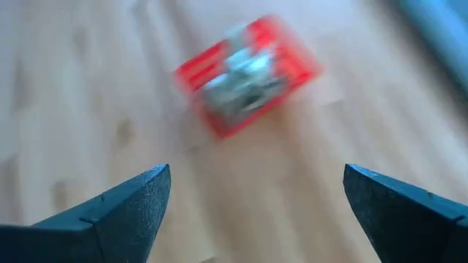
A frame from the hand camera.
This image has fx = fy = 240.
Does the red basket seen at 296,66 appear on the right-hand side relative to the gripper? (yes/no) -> Yes
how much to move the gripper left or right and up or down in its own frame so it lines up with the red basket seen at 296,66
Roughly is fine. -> 0.07 meters to the right, 0.03 meters up.
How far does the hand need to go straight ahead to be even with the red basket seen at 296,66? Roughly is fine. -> Approximately 0.23 meters.
